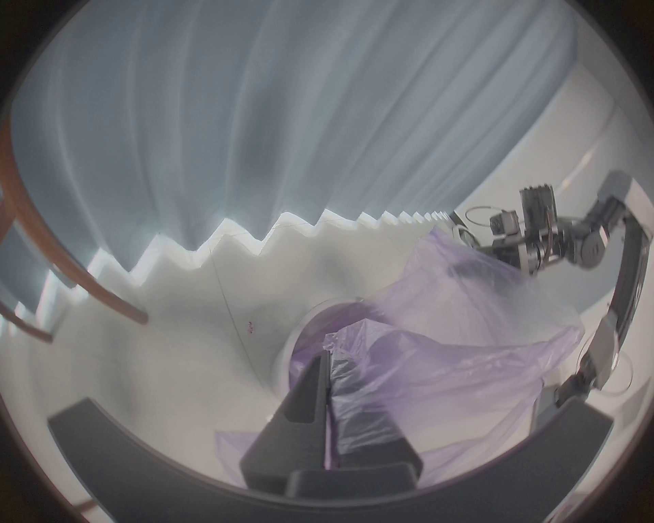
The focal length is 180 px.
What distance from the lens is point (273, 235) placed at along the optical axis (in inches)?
22.97

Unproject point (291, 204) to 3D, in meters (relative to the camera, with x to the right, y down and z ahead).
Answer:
(-0.121, -0.195, 0.578)

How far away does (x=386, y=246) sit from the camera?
0.829 m

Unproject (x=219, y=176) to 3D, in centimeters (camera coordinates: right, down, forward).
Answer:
(-24.4, -19.2, 33.6)

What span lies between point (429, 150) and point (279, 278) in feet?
2.436

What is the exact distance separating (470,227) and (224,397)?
7.589 feet

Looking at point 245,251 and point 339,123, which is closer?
point 339,123

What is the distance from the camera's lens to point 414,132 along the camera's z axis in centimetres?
45.7

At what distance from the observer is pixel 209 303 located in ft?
1.247

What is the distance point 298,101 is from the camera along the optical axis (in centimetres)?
24.6

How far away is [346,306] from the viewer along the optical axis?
0.901 ft

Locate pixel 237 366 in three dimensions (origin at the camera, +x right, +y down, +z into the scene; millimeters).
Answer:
(-203, 237, 334)

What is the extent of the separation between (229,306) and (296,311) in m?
0.177

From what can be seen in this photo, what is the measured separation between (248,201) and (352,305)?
369 millimetres

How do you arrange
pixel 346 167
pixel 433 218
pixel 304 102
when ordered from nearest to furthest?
1. pixel 304 102
2. pixel 346 167
3. pixel 433 218

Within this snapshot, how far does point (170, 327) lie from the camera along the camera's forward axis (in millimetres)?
304

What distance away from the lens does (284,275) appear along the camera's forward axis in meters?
0.519

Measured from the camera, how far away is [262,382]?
33.8 centimetres

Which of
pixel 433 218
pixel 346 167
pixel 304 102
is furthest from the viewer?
pixel 433 218

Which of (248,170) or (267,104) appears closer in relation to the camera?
(267,104)

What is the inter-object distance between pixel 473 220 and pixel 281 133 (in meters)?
2.101

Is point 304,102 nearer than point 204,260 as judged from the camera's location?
Yes

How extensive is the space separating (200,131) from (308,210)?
41.5 cm
